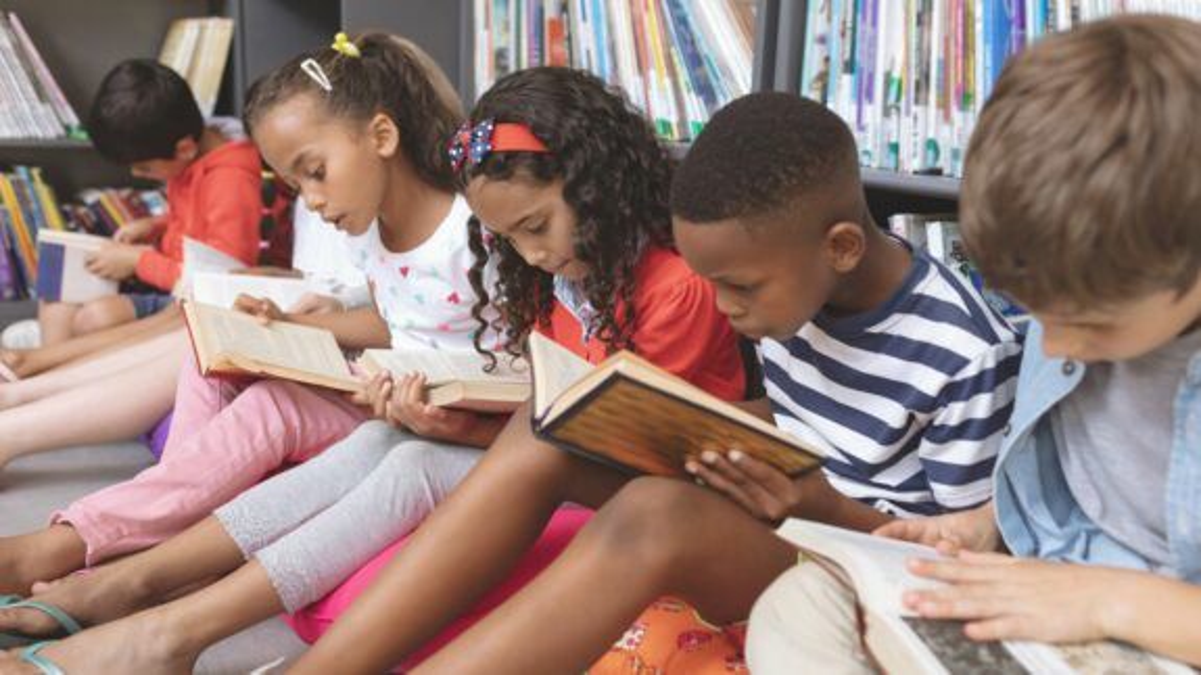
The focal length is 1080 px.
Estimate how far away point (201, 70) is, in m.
2.58
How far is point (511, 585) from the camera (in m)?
1.12
